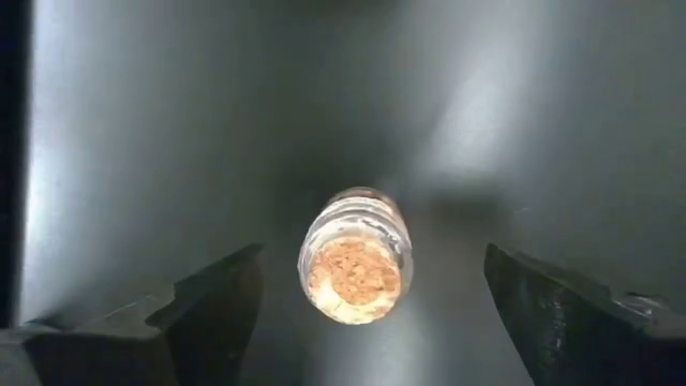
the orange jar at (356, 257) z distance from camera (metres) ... 0.107
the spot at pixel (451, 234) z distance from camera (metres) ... 0.165
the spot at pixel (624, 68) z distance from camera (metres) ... 0.145
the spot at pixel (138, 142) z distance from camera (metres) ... 0.168
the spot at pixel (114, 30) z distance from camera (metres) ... 0.159
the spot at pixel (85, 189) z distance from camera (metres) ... 0.175
